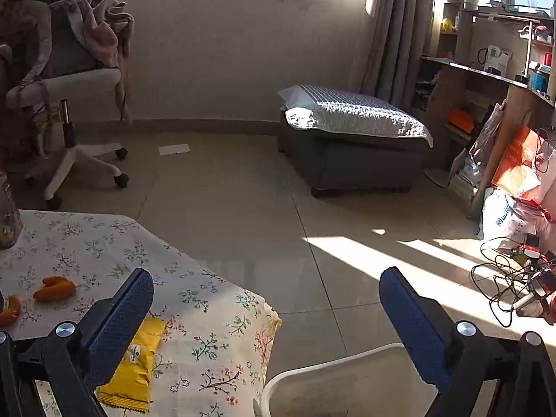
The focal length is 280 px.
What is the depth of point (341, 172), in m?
1.110
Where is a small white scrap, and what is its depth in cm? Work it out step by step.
Pixel: (183, 148)
Edge pixels: (158, 151), (189, 147)
Span in pixels = √((189 - 158)² + (151 - 147)²) = 31 px
True span ≈ 17.3 cm
Depth = focal length × true span / span in pixels = 280 × 17.3 / 31 = 156.3 cm
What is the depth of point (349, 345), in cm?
57.1
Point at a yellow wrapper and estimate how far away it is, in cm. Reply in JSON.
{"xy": [128, 389], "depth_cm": 21.3}
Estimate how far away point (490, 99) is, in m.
1.146
